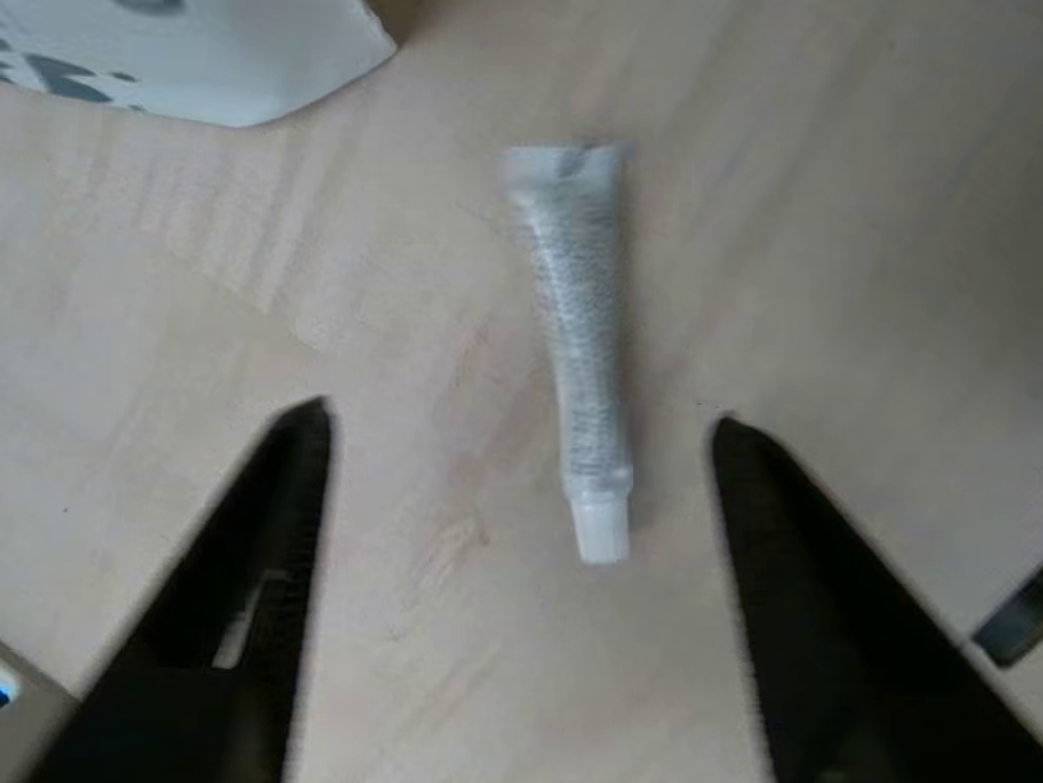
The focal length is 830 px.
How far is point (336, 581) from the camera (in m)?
0.176
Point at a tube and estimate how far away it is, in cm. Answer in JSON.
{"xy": [584, 341], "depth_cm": 15.0}
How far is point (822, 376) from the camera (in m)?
0.143
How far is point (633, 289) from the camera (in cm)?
14.7
